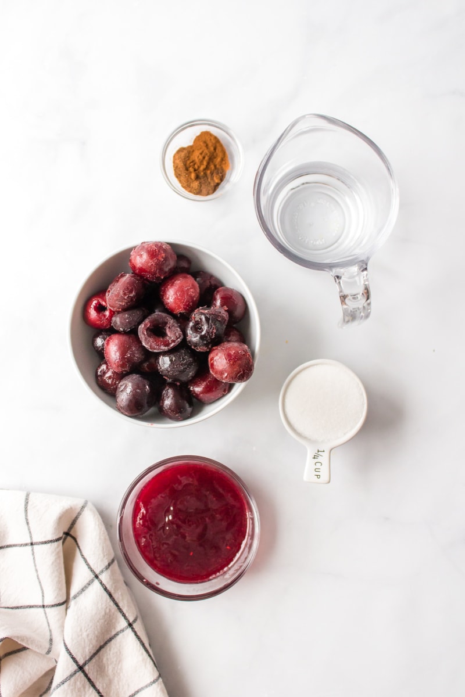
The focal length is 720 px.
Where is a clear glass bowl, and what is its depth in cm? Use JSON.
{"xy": [164, 581], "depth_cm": 51.9}
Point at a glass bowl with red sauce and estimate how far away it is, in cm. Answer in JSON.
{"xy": [188, 527], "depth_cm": 50.7}
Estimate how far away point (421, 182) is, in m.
0.551
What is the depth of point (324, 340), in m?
0.544
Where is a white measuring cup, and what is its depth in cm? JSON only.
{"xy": [322, 411], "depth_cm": 52.0}
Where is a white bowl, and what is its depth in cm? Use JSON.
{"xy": [93, 358], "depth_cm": 50.5}
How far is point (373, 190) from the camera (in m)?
0.534
